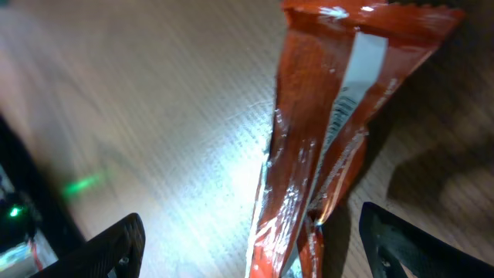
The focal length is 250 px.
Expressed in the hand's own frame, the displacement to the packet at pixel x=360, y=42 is 3 cm right, 7 cm up and 1 cm forward.
